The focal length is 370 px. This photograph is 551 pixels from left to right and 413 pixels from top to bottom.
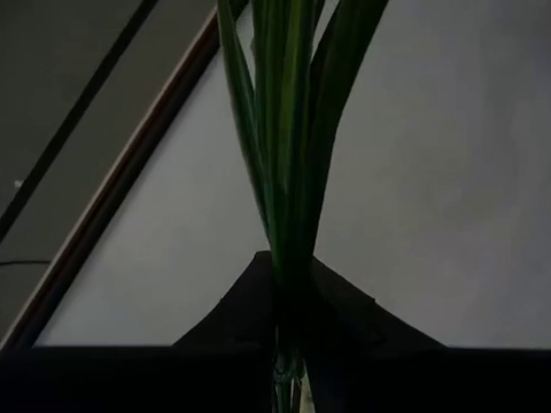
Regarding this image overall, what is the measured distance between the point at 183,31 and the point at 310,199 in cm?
169.0

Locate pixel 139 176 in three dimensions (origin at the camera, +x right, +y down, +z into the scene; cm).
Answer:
(-16.2, -3.6, 43.5)

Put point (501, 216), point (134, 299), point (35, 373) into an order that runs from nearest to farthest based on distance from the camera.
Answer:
1. point (35, 373)
2. point (501, 216)
3. point (134, 299)

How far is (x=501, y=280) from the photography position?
33.7cm

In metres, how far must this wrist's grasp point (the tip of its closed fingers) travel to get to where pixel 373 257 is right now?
0.269

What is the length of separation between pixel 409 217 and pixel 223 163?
20.4cm

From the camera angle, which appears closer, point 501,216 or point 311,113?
point 311,113

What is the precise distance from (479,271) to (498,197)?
72 millimetres

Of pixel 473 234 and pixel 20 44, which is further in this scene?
pixel 20 44

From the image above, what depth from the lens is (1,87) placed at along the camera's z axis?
1.667 meters

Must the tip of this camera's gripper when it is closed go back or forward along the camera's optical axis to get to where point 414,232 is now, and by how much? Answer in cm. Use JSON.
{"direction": "forward", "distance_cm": 25.1}

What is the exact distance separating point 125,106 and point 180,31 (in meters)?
0.394

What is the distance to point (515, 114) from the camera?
1.217 ft

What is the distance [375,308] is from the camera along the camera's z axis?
72 mm

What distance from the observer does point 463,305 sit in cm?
33.7

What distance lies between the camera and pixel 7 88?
1659mm

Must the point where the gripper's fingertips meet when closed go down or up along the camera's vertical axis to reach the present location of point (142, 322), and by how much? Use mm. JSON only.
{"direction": "down", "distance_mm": 105}

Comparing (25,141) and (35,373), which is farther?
(25,141)

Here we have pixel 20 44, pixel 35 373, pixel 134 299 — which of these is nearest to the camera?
pixel 35 373

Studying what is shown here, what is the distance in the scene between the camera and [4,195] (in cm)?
151.3

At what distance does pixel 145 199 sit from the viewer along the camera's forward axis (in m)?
0.425

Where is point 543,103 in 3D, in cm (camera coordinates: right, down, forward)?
(25.7, -9.9, 36.8)

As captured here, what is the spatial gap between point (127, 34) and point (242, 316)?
1.836 metres

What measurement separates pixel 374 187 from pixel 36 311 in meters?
0.397

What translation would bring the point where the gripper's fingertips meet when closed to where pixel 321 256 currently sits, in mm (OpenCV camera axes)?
(41, 30, 262)

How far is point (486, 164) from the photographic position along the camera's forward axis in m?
0.365

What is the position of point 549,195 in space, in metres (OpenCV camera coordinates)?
(0.248, -0.010, 0.347)
